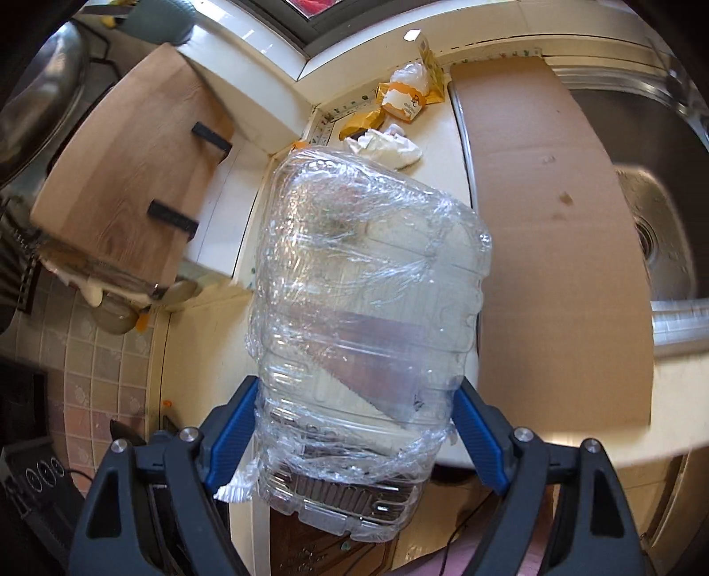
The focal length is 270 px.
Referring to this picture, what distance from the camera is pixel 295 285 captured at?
0.282 feet

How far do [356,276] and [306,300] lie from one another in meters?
0.017

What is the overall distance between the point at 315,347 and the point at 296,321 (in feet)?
0.034

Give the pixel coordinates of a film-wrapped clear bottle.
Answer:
[368,319]

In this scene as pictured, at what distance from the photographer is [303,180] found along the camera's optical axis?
0.086m

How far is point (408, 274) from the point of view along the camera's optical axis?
0.287 feet

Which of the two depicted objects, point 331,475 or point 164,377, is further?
point 164,377

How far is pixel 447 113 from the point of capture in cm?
29.6

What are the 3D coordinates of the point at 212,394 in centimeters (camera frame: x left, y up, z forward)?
(27.3, -17.2, 44.6)

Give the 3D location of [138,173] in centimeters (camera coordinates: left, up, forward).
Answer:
(25.6, 15.4, 21.7)

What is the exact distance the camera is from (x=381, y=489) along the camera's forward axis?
8.9 centimetres

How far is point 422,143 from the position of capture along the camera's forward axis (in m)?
0.308

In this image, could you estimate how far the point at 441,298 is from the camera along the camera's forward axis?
0.290 ft

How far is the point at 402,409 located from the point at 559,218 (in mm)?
223

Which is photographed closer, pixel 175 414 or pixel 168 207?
pixel 168 207

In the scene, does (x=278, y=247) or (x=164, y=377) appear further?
(x=164, y=377)

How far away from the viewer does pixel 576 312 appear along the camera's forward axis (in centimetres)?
16.1

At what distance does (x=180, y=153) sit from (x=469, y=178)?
1.214 feet
